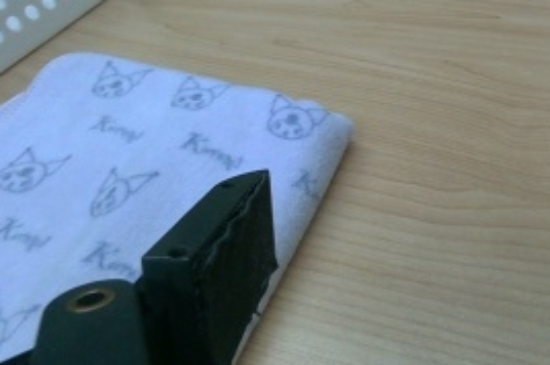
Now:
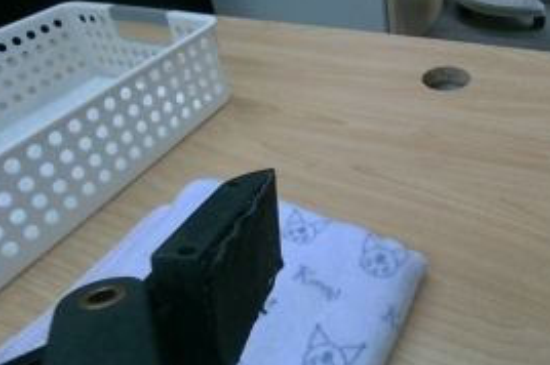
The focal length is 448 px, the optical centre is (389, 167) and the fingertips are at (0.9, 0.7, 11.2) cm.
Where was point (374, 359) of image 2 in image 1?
[283, 231]
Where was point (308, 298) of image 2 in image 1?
[201, 168]
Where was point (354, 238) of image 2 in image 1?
[260, 101]
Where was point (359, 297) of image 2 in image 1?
[265, 163]
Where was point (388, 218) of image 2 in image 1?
[310, 88]
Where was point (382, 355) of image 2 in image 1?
[295, 227]
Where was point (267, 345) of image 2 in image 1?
[148, 224]
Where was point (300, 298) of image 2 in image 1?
[190, 169]
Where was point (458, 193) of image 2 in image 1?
[395, 59]
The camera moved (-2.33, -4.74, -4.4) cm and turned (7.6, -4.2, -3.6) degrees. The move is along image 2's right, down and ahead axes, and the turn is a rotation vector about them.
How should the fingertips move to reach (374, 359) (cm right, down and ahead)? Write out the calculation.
Same point in image 1: (283, 231)
Lens distortion: small
Without the rotation = (283, 231) rotated by (-7.6, 4.2, 3.6) degrees = (309, 286)
Disparity in y = 286 - 359 = -73 px
Pixels from centre = 286 - 167 = 119 px
Depth = (focal length * move down - pixels from centre * move ahead) / disparity = (448 * (-4.74) - 119 * (-4.4)) / (-73) = (-2123.52 - (-523.6)) / (-73) = -1599.92 / (-73) = 21.9 cm
Right of the camera = (x - centre x) * depth / focal length = (374 - 389) * 21.9 / 448 = -0.7 cm
Down from the camera = (y - centre y) * depth / focal length = (359 - 167) * 21.9 / 448 = 9.4 cm
Offset = (right, down, depth) - fingertips = (-0.7, 9.4, 21.9) - (0.9, 0.7, 11.2) = (-1.6, 8.7, 10.7) cm
Between the fingers? no
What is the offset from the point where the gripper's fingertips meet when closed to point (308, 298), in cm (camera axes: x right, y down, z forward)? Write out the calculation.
Same point in image 1: (201, 168)
Lens distortion: small
Without the rotation = (201, 168) rotated by (-7.6, 4.2, 3.6) degrees = (236, 216)
Disparity in y = 216 - 298 = -82 px
Pixels from centre = 216 - 167 = 49 px
Depth = (focal length * move down - pixels from centre * move ahead) / disparity = (448 * (-4.74) - 49 * (-4.4)) / (-82) = (-2123.52 - (-215.6)) / (-82) = -1907.92 / (-82) = 23.3 cm
Right of the camera = (x - centre x) * depth / focal length = (308 - 389) * 23.3 / 448 = -4.2 cm
Down from the camera = (y - centre y) * depth / focal length = (298 - 167) * 23.3 / 448 = 6.8 cm
Offset = (right, down, depth) - fingertips = (-4.2, 6.8, 23.3) - (0.9, 0.7, 11.2) = (-5.1, 6.1, 12.1) cm
Between the fingers? no
